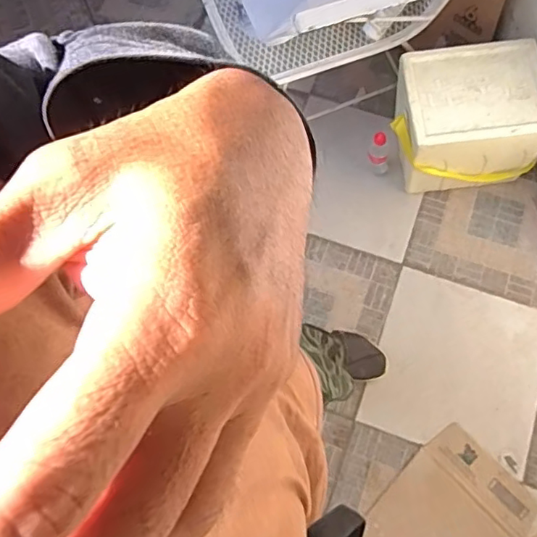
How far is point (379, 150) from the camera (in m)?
1.444
